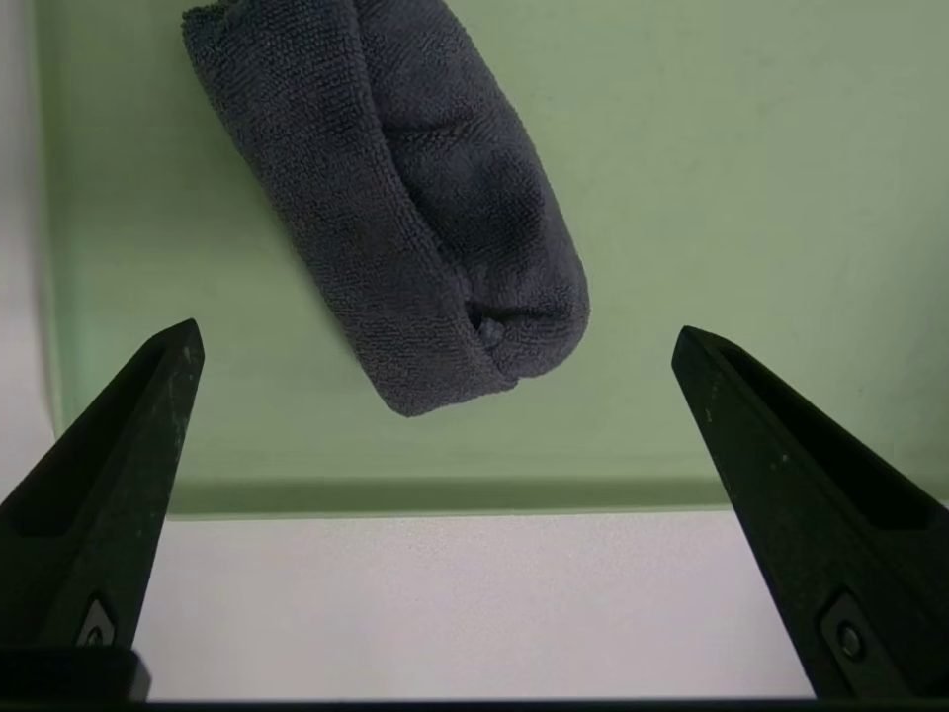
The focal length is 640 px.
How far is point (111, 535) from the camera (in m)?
0.080
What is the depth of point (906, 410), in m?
0.264
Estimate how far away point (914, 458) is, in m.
0.275
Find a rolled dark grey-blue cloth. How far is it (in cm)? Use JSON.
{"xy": [396, 197], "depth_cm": 13.7}
